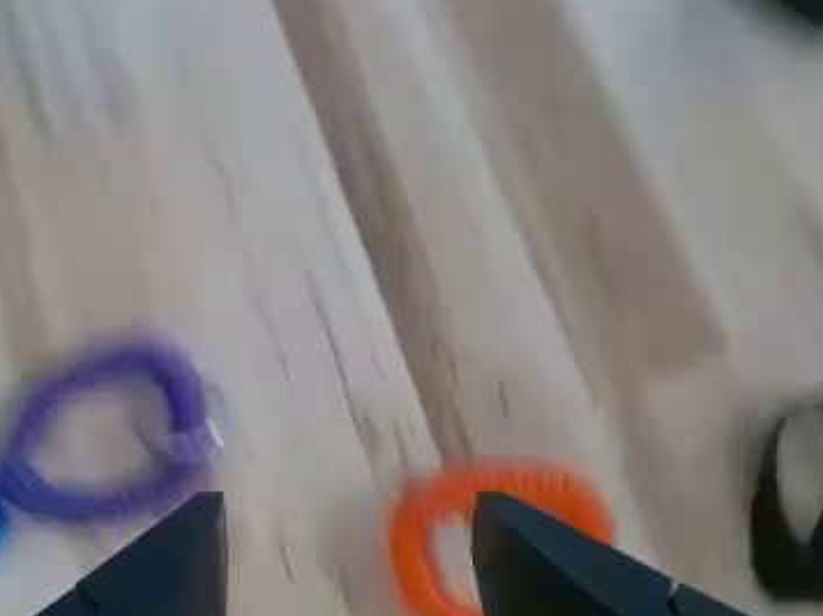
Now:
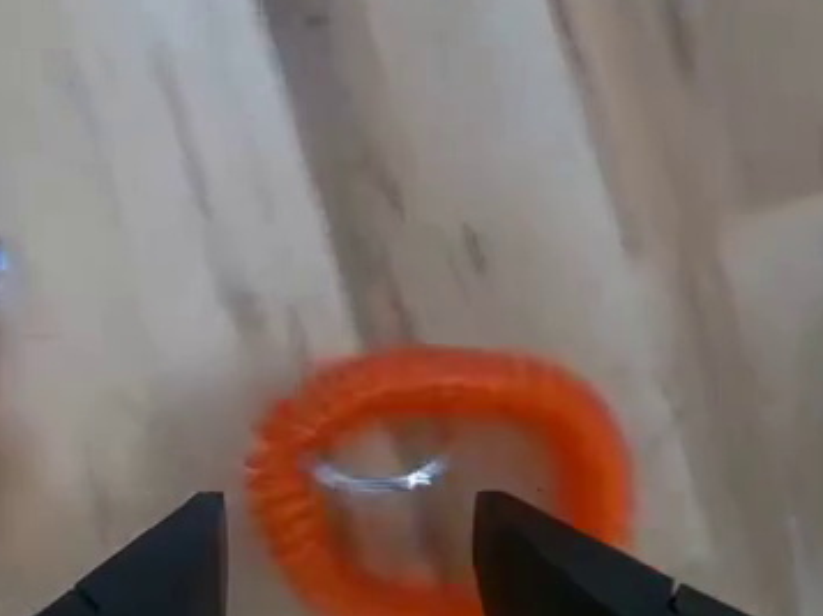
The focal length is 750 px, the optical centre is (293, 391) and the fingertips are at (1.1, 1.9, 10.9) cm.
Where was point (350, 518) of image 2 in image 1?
[443, 568]
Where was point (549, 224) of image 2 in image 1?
[545, 382]
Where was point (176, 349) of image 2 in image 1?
[332, 466]
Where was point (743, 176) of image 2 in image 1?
[650, 352]
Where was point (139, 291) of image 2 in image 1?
[308, 430]
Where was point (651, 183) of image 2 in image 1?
[600, 357]
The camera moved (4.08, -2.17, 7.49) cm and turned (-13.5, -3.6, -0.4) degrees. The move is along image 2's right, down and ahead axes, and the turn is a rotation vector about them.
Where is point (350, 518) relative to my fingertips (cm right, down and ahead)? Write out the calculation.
In image 1: (443, 568)
Lens distortion: small
With the camera's turn undone = (443, 568) rotated by (13.5, 3.6, 0.4) degrees = (487, 390)
Shift in x = 487 - 350 = 137 px
Pixels from centre = 487 - 293 = 194 px
Depth = (focal length * move right - pixels from centre * move ahead) / shift = (750 * 4.08 - 194 * 7.49) / 137 = (3060 - 1453.06) / 137 = 1606.94 / 137 = 11.7 cm
Right of the camera = (x - centre x) * depth / focal length = (350 - 293) * 11.7 / 750 = 0.9 cm
Down from the camera = (y - centre y) * depth / focal length = (518 - 391) * 11.7 / 750 = 2.0 cm
From the fingertips = (right, down, depth) - fingertips = (0.9, 2.0, 11.7) - (1.1, 1.9, 10.9) = (-0.2, 0.1, 0.8) cm
If I closed now, would that point be between the fingertips? maybe
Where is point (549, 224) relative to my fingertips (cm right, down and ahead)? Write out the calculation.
In image 1: (545, 382)
Lens distortion: small
With the camera's turn undone = (545, 382) rotated by (13.5, 3.6, 0.4) degrees = (608, 201)
Shift in x = 608 - 549 = 59 px
Pixels from centre = 608 - 293 = 315 px
Depth = (focal length * move right - pixels from centre * move ahead) / shift = (750 * 4.08 - 315 * 7.49) / 59 = (3060 - 2359.35) / 59 = 700.65 / 59 = 11.9 cm
Right of the camera = (x - centre x) * depth / focal length = (549 - 293) * 11.9 / 750 = 4.1 cm
Down from the camera = (y - centre y) * depth / focal length = (224 - 391) * 11.9 / 750 = -2.6 cm
From the fingertips = (right, down, depth) - fingertips = (4.1, -2.6, 11.9) - (1.1, 1.9, 10.9) = (3.0, -4.5, 1.0) cm
If I closed now, would that point be between the fingertips? no
